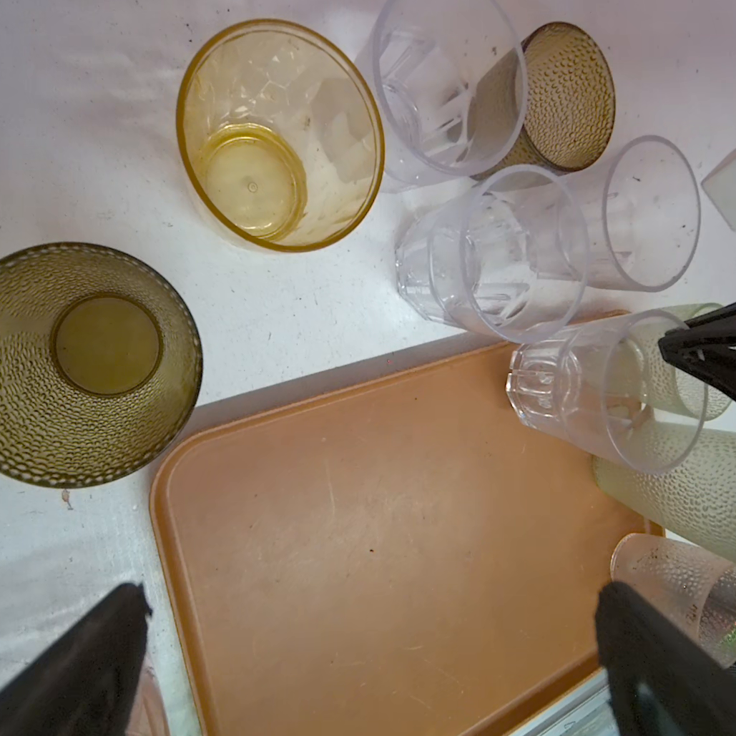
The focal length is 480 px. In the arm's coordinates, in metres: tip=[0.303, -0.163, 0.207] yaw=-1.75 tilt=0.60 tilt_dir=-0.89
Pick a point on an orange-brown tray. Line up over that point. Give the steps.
Orange-brown tray: at (388, 538)
Where the gripper would land: (227, 431)
Error right in the image ~ 0.102 m
Error up in the image ~ -0.075 m
Image right, in the arm's axes = (cos(yaw), sin(yaw)) = (cos(-1.75), sin(-1.75)) = (-0.178, -0.984)
Image up, in the arm's axes = (-sin(yaw), cos(yaw)) = (0.984, -0.178)
Move = error right * image right + error up * image up = 0.102 * (-0.178, -0.984) + (-0.075) * (0.984, -0.178) = (-0.092, -0.087) m
New position = tip + move = (0.303, -0.163) + (-0.092, -0.087) = (0.211, -0.250) m
Length of the move = sqrt((-0.092)**2 + (-0.087)**2) = 0.127 m
Lined up to begin with (within 0.02 m)? 0.127 >= 0.02, so no
